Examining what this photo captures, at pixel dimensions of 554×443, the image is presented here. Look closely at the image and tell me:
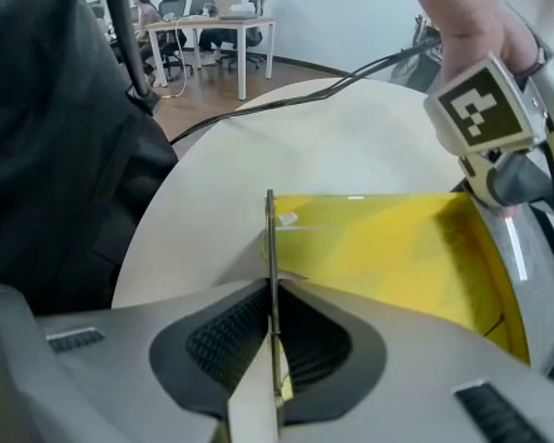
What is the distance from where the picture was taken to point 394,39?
1.423m

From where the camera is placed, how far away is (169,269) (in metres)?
0.142

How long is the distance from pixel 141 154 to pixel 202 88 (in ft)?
7.176

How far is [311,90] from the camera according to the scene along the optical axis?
290mm

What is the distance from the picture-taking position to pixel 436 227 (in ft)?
0.553

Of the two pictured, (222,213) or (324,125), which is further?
(324,125)

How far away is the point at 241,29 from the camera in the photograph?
3.196 feet

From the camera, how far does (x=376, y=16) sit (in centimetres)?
127.4

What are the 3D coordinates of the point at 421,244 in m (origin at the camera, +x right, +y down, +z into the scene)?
(0.140, 0.028, 0.161)

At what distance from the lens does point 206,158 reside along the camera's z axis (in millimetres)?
196

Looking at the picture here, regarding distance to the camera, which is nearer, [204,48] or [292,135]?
[292,135]

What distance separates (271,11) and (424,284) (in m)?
3.189

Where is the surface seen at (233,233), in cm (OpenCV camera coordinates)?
(-3.7, 1.1, 16.2)

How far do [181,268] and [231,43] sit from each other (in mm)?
2882

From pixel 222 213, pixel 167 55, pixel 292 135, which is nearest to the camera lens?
pixel 222 213

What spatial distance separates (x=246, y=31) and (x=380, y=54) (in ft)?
5.906

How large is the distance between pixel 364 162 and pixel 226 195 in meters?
0.170

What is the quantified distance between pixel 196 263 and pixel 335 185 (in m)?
0.154

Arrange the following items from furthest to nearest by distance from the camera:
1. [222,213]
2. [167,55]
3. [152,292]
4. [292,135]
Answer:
[167,55] → [292,135] → [222,213] → [152,292]

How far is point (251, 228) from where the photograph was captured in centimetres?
16.6

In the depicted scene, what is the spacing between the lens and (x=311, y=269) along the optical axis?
0.156 m

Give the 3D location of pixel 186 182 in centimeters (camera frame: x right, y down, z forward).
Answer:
(-9.4, -3.8, 18.0)

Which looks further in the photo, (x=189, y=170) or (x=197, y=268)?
(x=189, y=170)
